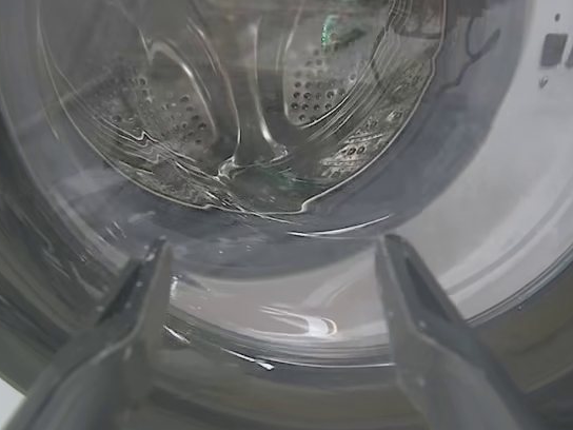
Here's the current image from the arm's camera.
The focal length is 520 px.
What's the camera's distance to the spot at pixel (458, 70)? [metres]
0.368 metres.
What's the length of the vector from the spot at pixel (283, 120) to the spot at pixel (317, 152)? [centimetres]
Around 3.7 centimetres.
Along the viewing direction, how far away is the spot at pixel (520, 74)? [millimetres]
About 359 millimetres from the camera.
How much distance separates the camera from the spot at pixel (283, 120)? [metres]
About 0.383 metres from the camera.
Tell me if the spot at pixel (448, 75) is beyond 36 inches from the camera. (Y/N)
N
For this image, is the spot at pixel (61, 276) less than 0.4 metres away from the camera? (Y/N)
Y
